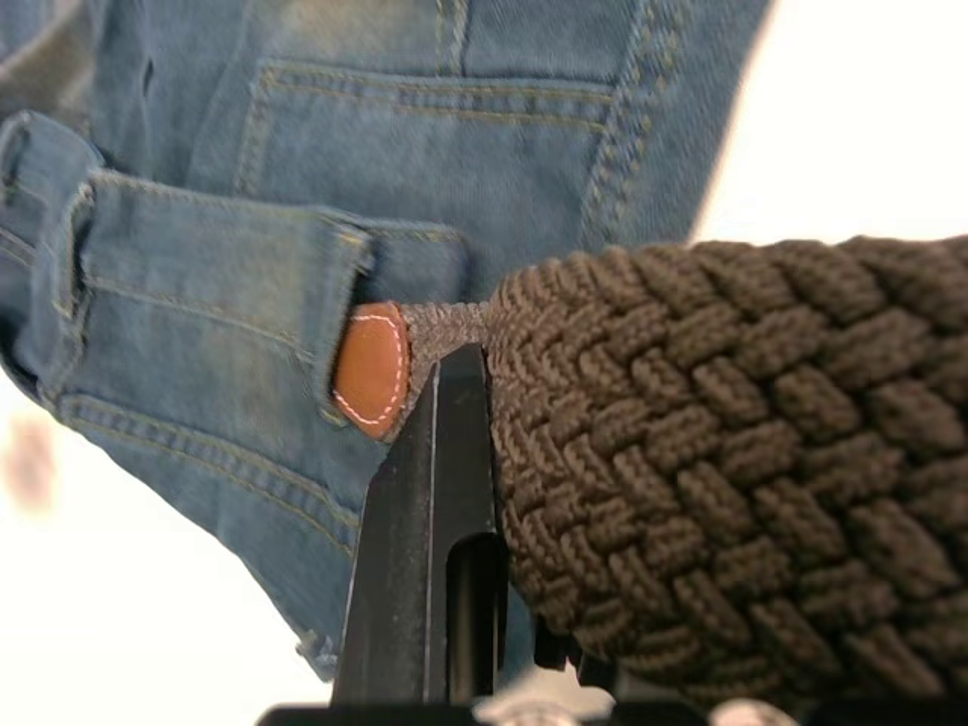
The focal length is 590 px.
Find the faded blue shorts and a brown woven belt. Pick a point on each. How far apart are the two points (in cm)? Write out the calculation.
Faded blue shorts: pixel (257, 167), depth ≈ 20.1 cm
Brown woven belt: pixel (731, 437), depth ≈ 5.6 cm
Offset across the image ≈ 12.4 cm
Depth offset = 20.1 − 5.6 = 14.5 cm
Distance = √(offset across the image² + depth offset²) = √(12.4² + 14.5²) = 19.1 cm
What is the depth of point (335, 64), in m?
0.190
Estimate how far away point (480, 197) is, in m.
0.163
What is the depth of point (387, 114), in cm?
17.9
